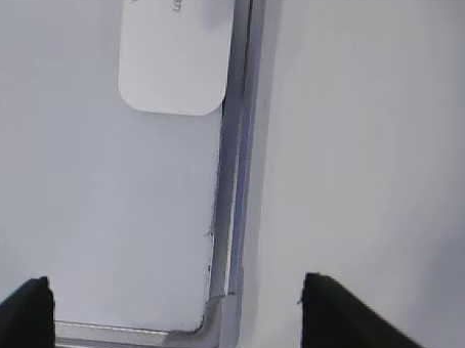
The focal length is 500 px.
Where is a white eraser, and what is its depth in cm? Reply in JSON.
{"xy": [176, 22], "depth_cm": 27.9}
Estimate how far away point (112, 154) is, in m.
0.322
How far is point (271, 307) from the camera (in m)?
0.325
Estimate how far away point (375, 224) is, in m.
0.318
